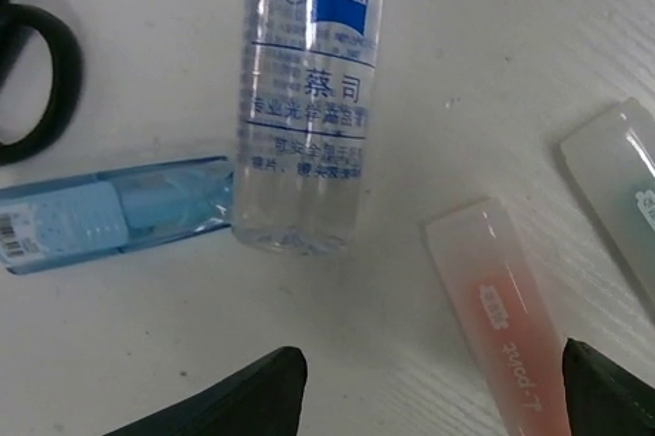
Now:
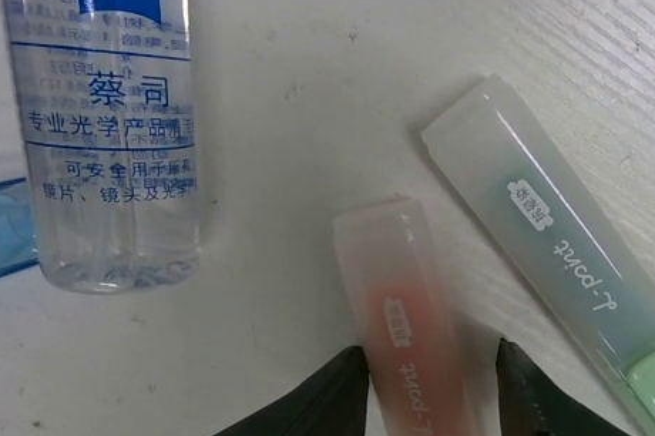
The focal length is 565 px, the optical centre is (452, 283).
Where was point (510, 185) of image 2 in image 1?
[638, 194]
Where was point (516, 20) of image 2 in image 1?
[654, 54]
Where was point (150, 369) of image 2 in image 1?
[288, 334]
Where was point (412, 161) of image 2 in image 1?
[547, 169]
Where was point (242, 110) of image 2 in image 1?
[406, 114]
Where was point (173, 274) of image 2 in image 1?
[334, 245]
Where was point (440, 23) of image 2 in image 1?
[587, 52]
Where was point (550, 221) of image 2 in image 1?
out of view
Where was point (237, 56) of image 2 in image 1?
[409, 69]
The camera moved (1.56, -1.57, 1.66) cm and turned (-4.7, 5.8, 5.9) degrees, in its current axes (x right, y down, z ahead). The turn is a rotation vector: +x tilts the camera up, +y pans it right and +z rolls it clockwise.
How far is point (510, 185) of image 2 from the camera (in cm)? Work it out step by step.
In image 1: (638, 194)
Lens distortion: small
With the camera's turn undone = (638, 194) rotated by (4.7, -5.8, -5.9) degrees = (567, 133)
Shift in x = 567 - 510 = 57 px
Pixels from centre = 567 - 452 = 115 px
Depth = (focal length × move right - pixels from centre × move ahead) / shift = (565 × 1.56 - 115 × 1.66) / 57 = (881.4 - 190.9) / 57 = 690.5 / 57 = 12.1 cm
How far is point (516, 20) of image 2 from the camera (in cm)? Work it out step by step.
In image 1: (654, 54)
Lens distortion: small
With the camera's turn undone = (654, 54) rotated by (4.7, -5.8, -5.9) degrees = (571, -11)
Shift in x = 571 - 516 = 55 px
Pixels from centre = 571 - 452 = 119 px
Depth = (focal length × move right - pixels from centre × move ahead) / shift = (565 × 1.56 - 119 × 1.66) / 55 = (881.4 - 197.54) / 55 = 683.86 / 55 = 12.4 cm
